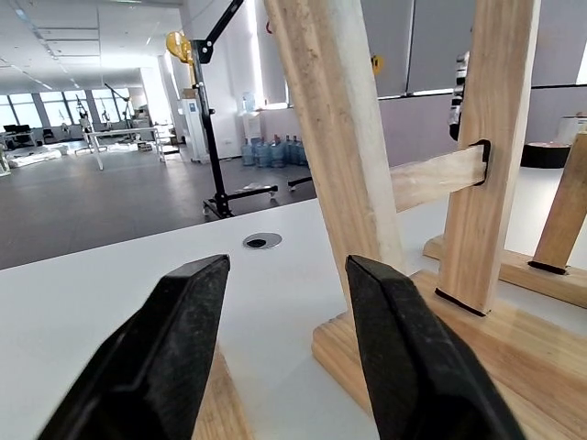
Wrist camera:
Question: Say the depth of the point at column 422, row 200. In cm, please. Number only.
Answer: 16.5

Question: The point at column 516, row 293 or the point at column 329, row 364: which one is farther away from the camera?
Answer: point at column 516, row 293

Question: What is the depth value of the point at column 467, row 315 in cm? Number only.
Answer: 22.0

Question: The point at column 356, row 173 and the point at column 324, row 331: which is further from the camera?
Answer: point at column 324, row 331

